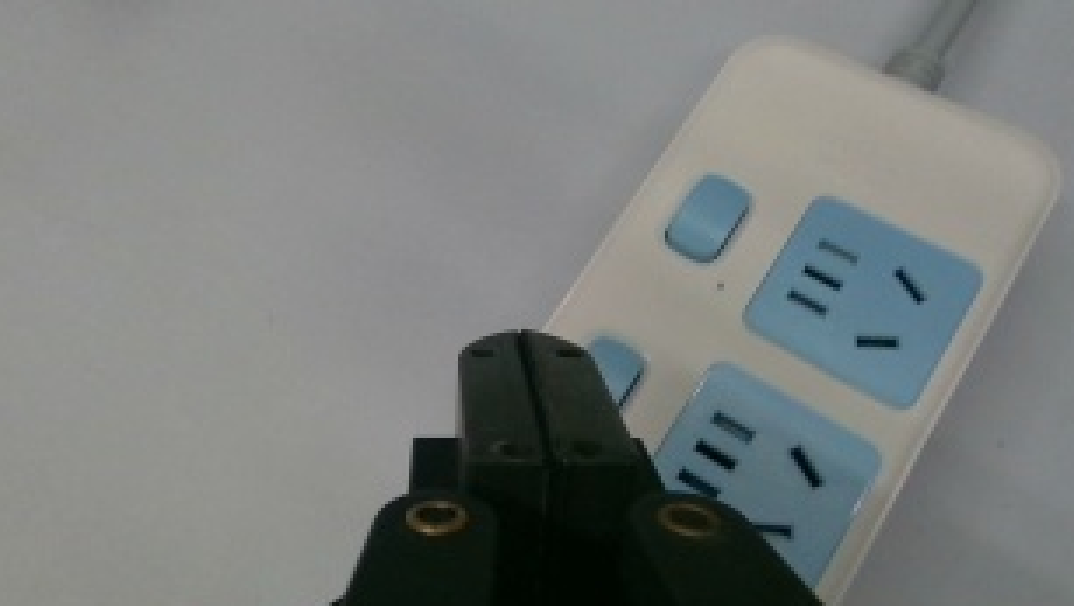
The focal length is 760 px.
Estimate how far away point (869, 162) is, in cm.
15.2
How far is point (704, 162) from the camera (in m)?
0.157
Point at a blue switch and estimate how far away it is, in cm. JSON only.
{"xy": [715, 204], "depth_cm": 15.2}
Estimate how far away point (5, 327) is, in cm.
20.2
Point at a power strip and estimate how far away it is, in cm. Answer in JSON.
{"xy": [781, 299], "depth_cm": 14.5}
